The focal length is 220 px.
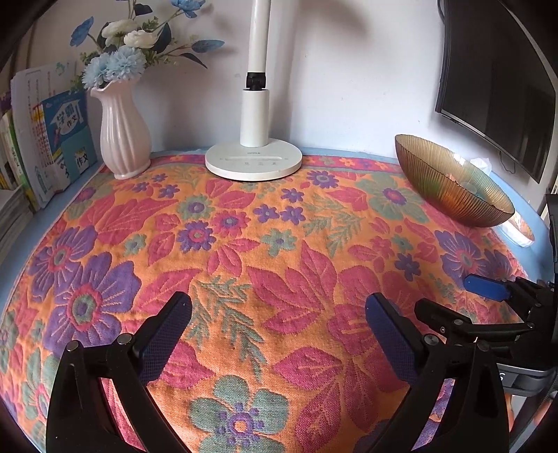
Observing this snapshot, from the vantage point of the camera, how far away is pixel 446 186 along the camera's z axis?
0.677ft

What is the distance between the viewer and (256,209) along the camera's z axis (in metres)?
0.236

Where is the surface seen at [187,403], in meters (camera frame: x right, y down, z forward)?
(-0.053, 0.102, 0.089)

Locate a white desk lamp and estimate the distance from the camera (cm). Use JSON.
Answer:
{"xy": [254, 160], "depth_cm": 30.3}

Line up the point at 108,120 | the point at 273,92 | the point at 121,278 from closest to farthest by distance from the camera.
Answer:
the point at 121,278
the point at 108,120
the point at 273,92

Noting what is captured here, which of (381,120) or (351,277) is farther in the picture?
(381,120)

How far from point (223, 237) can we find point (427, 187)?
274mm

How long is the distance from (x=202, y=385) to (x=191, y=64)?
472 millimetres

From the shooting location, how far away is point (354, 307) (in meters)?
0.151

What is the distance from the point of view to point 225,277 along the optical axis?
16.6 cm

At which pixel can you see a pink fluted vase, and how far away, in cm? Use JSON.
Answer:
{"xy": [124, 136], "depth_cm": 24.1}

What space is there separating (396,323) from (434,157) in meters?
0.460

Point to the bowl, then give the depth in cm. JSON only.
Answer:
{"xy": [450, 188], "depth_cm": 20.2}

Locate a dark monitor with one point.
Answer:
[499,80]

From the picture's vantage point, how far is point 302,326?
0.138m

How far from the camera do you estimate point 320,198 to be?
26.4 cm

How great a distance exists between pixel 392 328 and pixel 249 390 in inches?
3.49

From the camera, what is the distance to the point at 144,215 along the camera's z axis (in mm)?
215

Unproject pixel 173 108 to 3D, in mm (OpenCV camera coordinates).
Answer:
(-211, -255, 349)

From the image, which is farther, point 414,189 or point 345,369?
point 414,189

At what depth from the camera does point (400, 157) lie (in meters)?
0.287
